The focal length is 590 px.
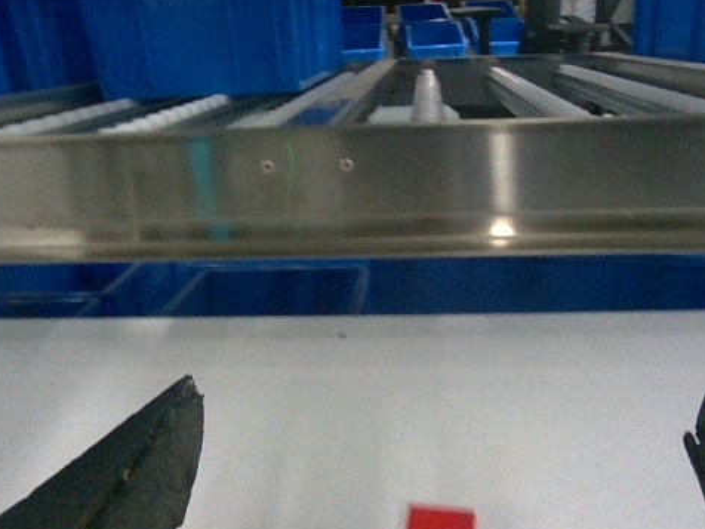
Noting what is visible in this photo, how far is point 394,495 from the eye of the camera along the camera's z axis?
0.358 metres

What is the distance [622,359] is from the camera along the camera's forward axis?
0.447 meters

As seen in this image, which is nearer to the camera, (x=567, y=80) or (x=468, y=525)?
(x=468, y=525)

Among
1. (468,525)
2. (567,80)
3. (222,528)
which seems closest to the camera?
(468,525)

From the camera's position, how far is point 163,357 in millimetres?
499

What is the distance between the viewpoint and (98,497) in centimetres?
7.3

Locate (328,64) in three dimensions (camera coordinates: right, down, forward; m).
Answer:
(-0.042, -0.358, 1.068)

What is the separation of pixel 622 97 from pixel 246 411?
66.4 centimetres

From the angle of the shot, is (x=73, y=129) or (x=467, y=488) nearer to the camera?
(x=467, y=488)

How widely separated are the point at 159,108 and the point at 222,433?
2.143 feet

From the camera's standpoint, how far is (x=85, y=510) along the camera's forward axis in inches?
2.78

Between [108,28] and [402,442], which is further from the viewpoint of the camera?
[108,28]

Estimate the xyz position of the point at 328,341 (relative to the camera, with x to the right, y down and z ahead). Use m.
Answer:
(-0.019, 0.064, 0.495)

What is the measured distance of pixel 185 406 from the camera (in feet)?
0.298

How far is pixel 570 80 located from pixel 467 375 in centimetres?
82.7

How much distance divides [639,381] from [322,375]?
0.237 meters

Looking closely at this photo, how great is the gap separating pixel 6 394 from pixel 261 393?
202mm

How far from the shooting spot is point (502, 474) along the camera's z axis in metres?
0.363

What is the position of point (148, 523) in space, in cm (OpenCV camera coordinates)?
(-2.8, 3.6, 8.3)

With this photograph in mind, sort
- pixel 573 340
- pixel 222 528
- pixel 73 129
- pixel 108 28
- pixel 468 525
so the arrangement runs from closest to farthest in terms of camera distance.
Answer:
pixel 468 525
pixel 222 528
pixel 573 340
pixel 73 129
pixel 108 28

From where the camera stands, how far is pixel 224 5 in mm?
859

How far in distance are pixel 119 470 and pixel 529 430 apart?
0.360 meters

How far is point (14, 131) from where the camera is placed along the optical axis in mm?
661
